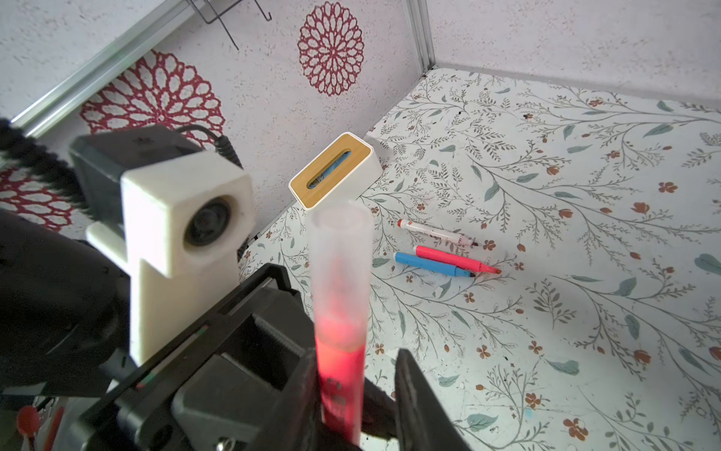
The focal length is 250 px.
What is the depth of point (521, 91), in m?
0.494
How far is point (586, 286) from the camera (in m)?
0.295
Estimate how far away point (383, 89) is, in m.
0.695
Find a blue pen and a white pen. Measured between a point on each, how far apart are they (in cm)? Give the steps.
Blue pen: at (406, 259), depth ≈ 39.4 cm
White pen: at (456, 238), depth ≈ 37.5 cm
Difference in the image plane ≈ 7.7 cm
Depth difference = 39.4 - 37.5 = 1.9 cm
Straight-line distance = √(difference in the image plane² + depth difference²) = √(7.7² + 1.9²) = 7.9 cm
